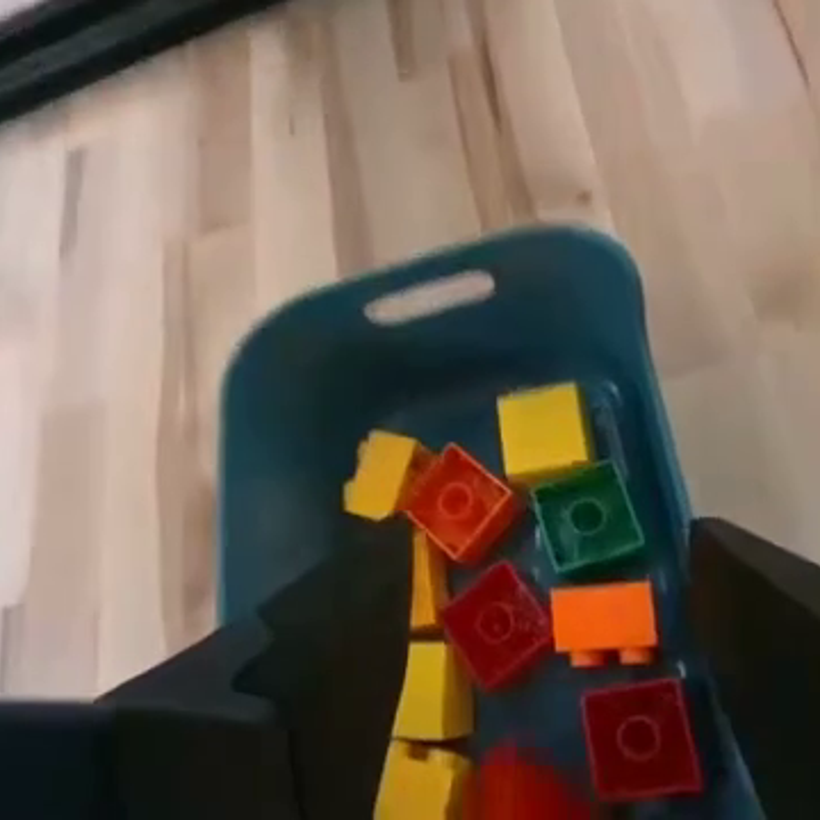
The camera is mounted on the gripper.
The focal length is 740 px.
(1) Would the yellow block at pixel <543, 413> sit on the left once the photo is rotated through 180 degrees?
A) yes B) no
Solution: A
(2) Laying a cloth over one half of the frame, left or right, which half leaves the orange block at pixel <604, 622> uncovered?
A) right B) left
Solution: B
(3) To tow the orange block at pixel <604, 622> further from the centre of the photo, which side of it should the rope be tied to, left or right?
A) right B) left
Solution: A
